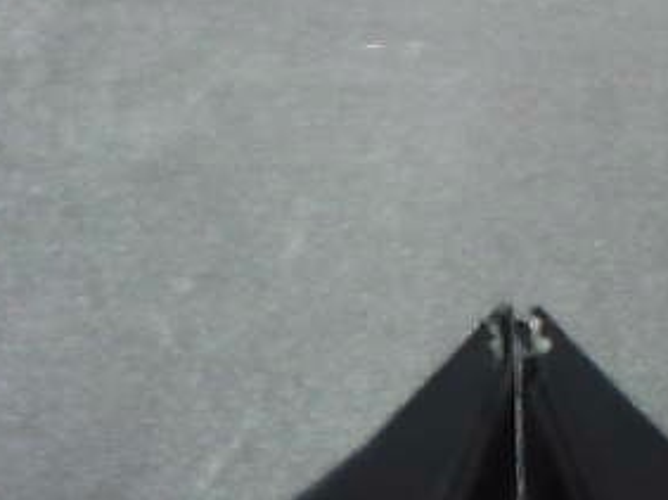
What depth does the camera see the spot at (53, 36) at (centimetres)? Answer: Roughly 43.4 cm from the viewpoint.
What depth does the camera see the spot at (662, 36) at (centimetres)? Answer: Roughly 38.2 cm from the viewpoint.
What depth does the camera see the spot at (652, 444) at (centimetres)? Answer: Roughly 9.4 cm from the viewpoint.
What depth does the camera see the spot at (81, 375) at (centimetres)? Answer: Roughly 29.8 cm from the viewpoint.
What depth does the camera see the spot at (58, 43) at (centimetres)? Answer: Roughly 43.1 cm from the viewpoint.
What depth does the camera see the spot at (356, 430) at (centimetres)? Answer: Roughly 27.0 cm from the viewpoint.
